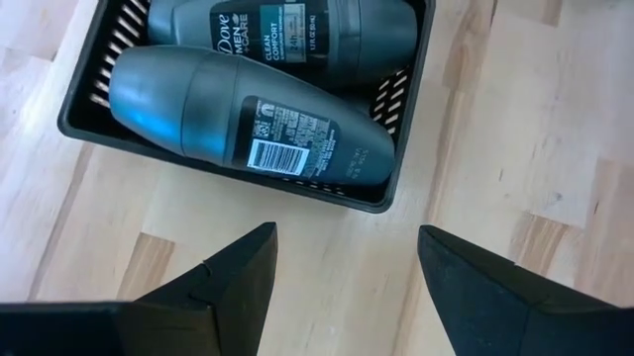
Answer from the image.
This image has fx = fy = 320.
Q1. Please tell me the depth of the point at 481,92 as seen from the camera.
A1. 21.8 centimetres.

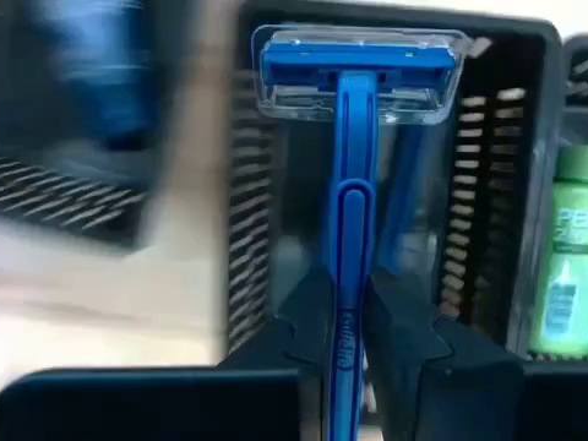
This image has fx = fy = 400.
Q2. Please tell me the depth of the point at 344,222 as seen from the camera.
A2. 9.3 centimetres.

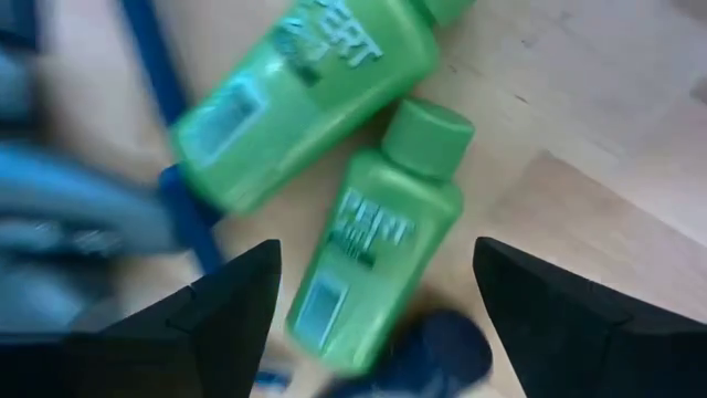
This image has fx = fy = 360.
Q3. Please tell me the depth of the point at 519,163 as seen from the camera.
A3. 10.7 centimetres.

